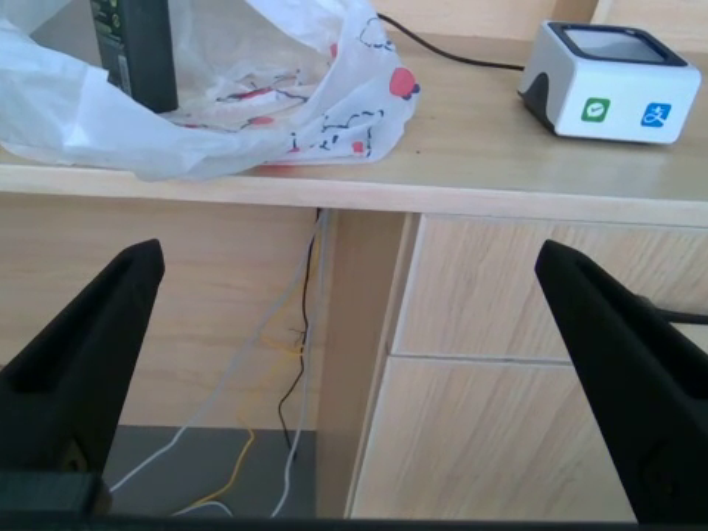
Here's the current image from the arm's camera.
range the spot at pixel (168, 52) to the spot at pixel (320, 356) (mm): 716
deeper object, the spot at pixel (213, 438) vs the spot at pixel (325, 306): spot at pixel (213, 438)
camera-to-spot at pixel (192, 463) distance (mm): 1035
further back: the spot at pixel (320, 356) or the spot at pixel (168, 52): spot at pixel (320, 356)
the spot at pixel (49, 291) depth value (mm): 861
